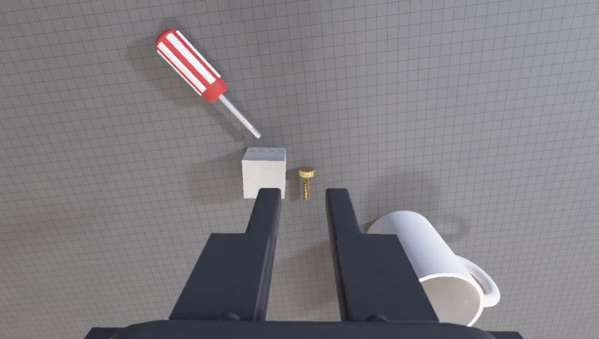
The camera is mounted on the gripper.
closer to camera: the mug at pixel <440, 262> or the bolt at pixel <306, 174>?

It looks like the mug is nearer.

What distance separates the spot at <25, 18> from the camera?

I'd estimate 22.2 cm.

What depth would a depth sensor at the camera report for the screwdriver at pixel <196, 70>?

Roughly 21.9 cm from the viewpoint.

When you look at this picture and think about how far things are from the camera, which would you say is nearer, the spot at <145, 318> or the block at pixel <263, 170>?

I'd say the block at pixel <263, 170>.

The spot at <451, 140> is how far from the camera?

26.6 cm.

